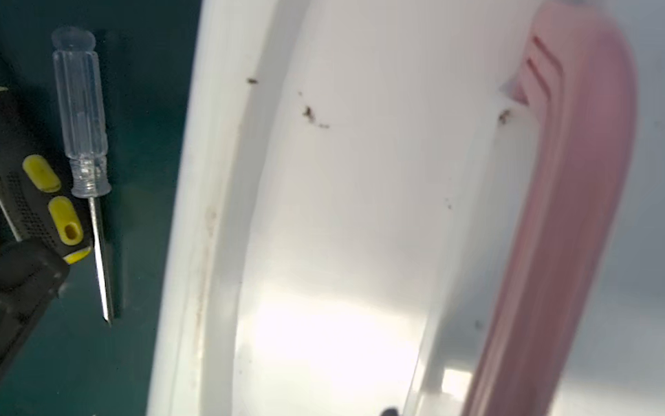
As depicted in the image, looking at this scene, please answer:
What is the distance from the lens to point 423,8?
0.316 feet

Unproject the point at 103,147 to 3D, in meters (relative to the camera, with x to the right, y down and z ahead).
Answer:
(-0.107, -0.029, 0.259)

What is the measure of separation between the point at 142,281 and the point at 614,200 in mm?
254

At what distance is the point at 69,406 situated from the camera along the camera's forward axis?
309 millimetres

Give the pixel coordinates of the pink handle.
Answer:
[574, 229]

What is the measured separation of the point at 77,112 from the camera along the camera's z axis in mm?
257

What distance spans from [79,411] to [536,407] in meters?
0.300

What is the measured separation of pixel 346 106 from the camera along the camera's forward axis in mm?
111

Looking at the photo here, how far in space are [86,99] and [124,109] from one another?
17 millimetres

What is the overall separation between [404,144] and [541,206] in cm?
4.8

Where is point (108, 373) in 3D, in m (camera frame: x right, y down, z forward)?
(-0.116, 0.083, 0.296)

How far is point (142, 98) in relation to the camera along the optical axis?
248 millimetres

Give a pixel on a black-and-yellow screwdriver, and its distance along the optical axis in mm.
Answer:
(31, 194), 264 mm

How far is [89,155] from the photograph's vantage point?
26.1cm

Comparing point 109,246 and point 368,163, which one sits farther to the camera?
point 109,246

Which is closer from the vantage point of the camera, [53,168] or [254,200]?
[254,200]

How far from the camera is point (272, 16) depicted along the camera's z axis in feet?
0.356

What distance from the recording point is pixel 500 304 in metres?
0.074

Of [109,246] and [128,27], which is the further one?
[109,246]
